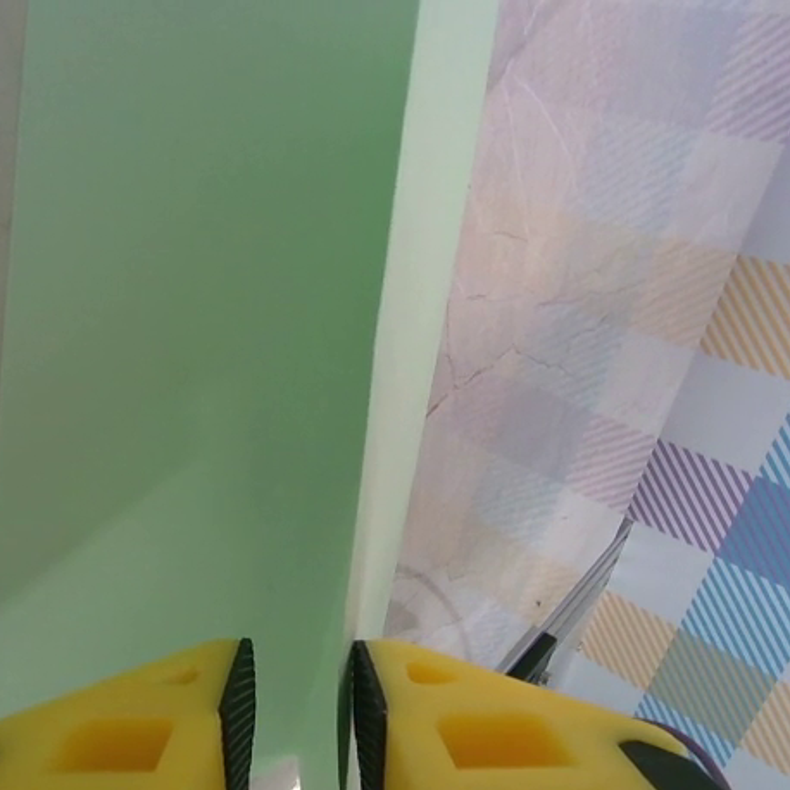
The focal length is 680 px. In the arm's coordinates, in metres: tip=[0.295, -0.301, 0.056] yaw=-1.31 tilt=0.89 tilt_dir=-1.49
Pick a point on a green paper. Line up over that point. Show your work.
Green paper: at (209, 145)
Spot straight below the gripper: (128, 549)
Error right in the picture ≈ 0.023 m
Error up in the picture ≈ 0.060 m
Picture right, in the arm's axes = (cos(yaw), sin(yaw)) = (cos(-1.31), sin(-1.31)) = (0.258, -0.966)
Picture up, in the arm's axes = (-sin(yaw), cos(yaw)) = (0.966, 0.258)
Move = error right × picture right + error up × picture up = 0.023 × (0.258, -0.966) + 0.060 × (0.966, 0.258) = (0.064, -0.007) m
Goal = tip + move = (0.295, -0.301) + (0.064, -0.007) = (0.359, -0.308) m
Length of the move = √(0.064² + (-0.007)²) = 0.064 m
Lined up before moving (within 0.02 m)? 0.064 ≥ 0.02, so no
